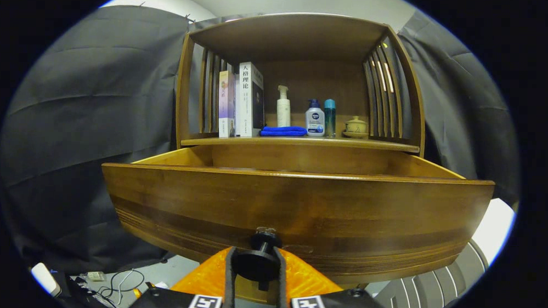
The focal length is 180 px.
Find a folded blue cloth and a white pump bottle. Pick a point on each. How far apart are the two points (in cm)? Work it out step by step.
Folded blue cloth: at (283, 131), depth ≈ 50.4 cm
White pump bottle: at (283, 107), depth ≈ 54.0 cm
Offset in the image plane ≈ 10.9 cm
Depth offset = 54.0 − 50.4 = 3.6 cm
Straight-line distance = √(offset in the image plane² + depth offset²) = √(10.9² + 3.6²) = 11.5 cm
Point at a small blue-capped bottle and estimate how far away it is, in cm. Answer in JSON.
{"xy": [315, 119], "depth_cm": 51.8}
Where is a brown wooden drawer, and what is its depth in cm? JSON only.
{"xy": [297, 215], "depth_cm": 14.7}
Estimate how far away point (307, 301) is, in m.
0.062
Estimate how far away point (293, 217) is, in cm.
14.9
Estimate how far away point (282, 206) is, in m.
0.148
